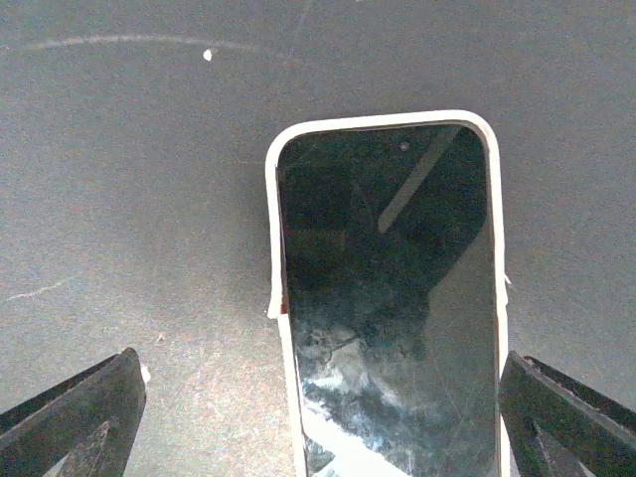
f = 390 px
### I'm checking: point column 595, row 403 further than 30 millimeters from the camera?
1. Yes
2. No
1

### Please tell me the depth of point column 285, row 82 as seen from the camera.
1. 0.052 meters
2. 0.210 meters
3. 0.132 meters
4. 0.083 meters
3

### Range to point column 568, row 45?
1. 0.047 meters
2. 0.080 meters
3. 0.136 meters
3

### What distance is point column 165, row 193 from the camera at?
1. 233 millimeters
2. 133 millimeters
2

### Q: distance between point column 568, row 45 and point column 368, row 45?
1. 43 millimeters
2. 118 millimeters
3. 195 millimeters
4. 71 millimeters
4

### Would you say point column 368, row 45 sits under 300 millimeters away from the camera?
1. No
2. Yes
2

